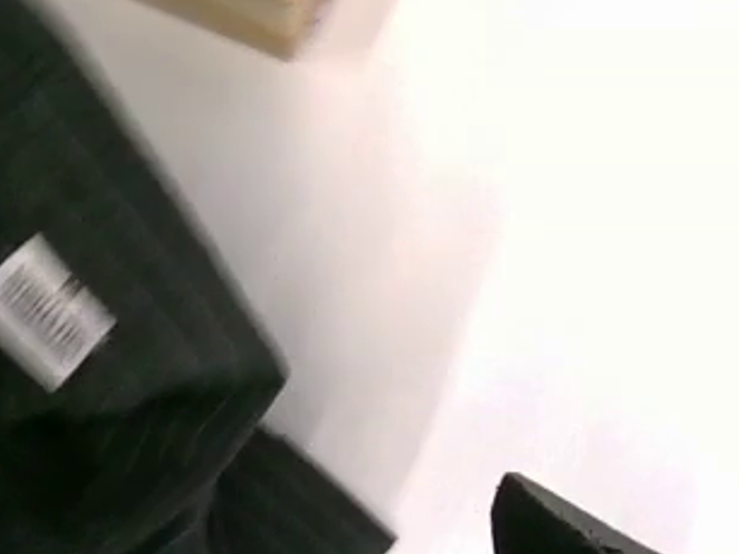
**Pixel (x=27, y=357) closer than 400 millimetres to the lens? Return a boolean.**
true

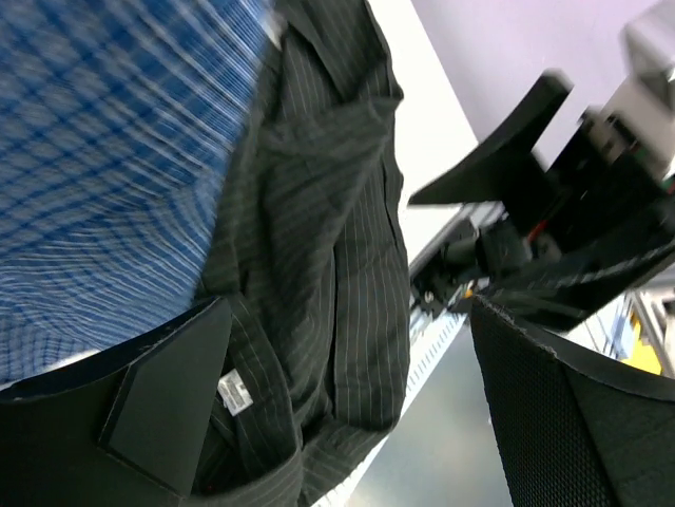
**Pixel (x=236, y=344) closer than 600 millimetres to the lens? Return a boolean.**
true

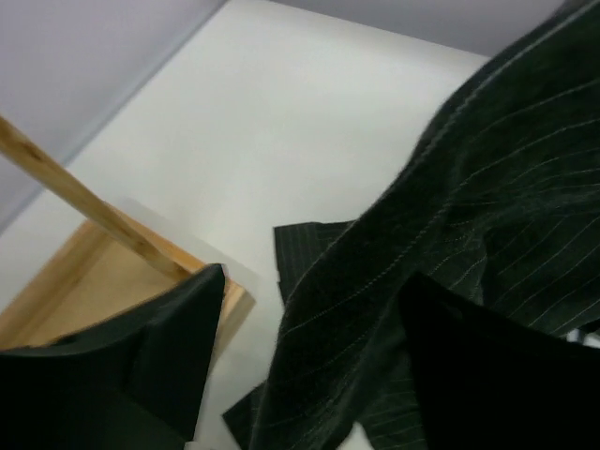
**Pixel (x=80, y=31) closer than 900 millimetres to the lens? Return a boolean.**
true

